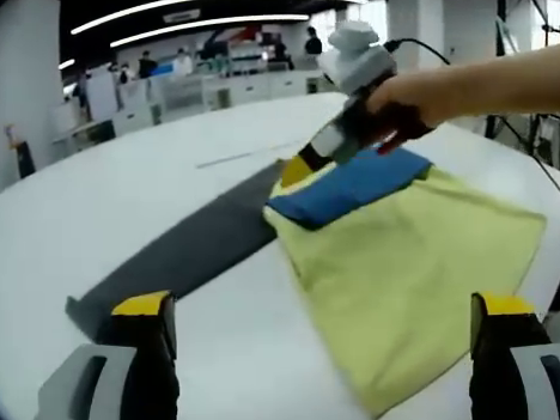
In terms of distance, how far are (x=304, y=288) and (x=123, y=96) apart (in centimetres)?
250.3

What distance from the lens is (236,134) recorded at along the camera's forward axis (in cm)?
68.5

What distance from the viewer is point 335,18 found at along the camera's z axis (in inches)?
199.37

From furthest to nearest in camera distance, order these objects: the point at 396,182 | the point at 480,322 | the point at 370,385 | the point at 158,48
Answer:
the point at 158,48
the point at 396,182
the point at 370,385
the point at 480,322

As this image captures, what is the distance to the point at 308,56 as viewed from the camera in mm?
3519

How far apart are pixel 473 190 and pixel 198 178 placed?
49.2cm

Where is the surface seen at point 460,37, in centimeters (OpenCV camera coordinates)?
(324.9, -322.3, 302.3)

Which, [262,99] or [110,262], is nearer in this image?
[110,262]

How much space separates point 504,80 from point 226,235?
34.2 centimetres

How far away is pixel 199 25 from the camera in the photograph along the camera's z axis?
5.007m

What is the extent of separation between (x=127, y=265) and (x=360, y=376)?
29.3 centimetres

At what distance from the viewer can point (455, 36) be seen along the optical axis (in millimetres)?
3100

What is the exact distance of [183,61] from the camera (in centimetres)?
491.4

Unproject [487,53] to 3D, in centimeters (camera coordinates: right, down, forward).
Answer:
(353.4, -273.5, 267.2)

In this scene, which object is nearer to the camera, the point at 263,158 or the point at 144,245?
the point at 144,245

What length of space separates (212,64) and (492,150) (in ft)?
20.007

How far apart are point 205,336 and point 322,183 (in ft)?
0.915

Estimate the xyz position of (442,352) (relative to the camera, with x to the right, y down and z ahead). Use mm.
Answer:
(123, 120, 151)

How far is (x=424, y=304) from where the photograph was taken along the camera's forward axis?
193 mm

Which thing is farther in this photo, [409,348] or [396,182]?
[396,182]

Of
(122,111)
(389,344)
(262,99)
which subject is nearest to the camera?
(389,344)

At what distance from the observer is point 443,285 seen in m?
0.205

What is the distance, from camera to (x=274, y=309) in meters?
0.223
